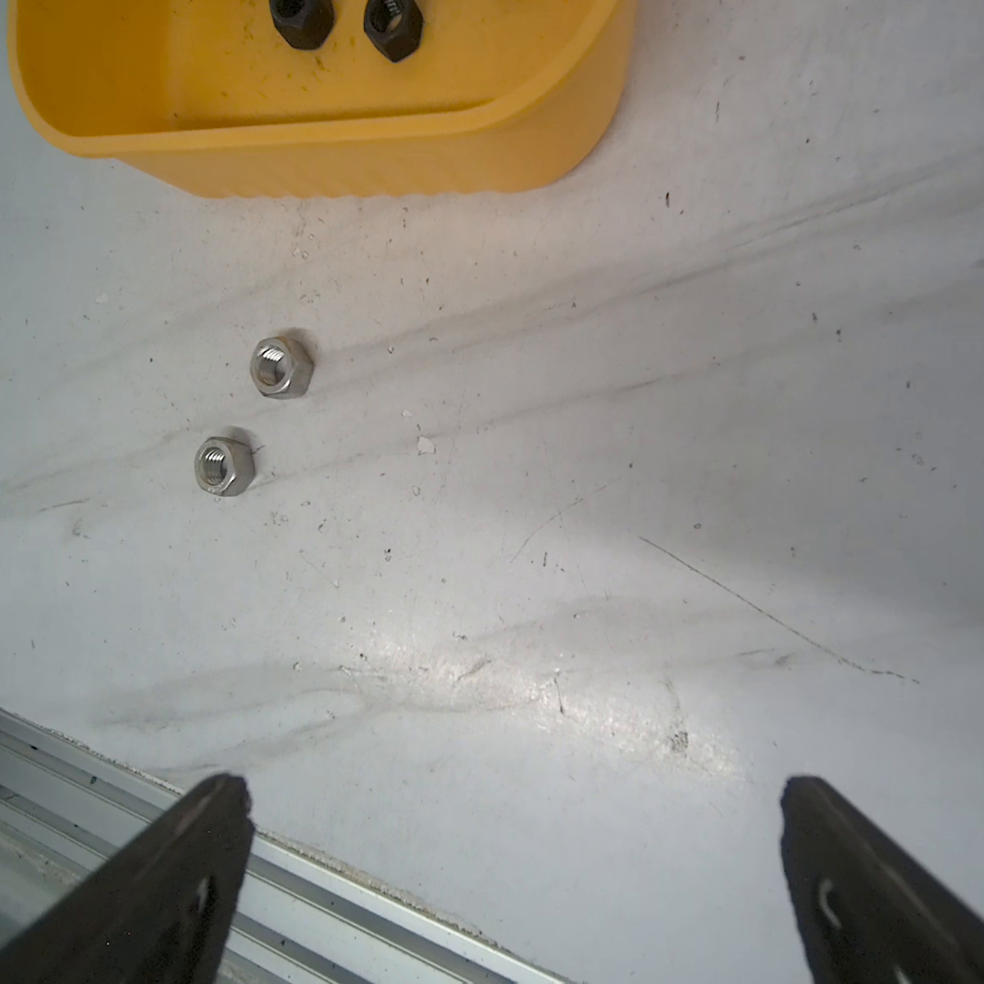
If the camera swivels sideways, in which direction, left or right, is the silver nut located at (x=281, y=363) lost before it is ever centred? Right
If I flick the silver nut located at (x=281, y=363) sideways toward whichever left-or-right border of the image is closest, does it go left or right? Left
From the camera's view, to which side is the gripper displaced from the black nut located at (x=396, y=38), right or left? Right
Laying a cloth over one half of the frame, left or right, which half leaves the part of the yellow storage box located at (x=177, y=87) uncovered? Right
